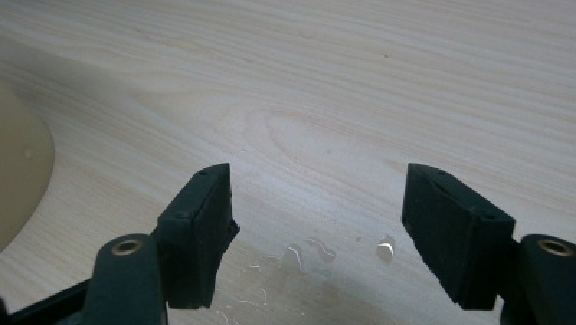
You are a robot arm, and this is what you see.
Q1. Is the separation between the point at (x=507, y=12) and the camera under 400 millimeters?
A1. Yes

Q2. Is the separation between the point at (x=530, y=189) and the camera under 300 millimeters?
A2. Yes

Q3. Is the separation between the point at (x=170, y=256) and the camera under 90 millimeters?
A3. Yes

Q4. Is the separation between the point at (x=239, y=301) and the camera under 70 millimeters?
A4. No

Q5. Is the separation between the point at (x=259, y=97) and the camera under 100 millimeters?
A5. No

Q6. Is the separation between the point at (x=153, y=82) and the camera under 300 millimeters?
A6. Yes

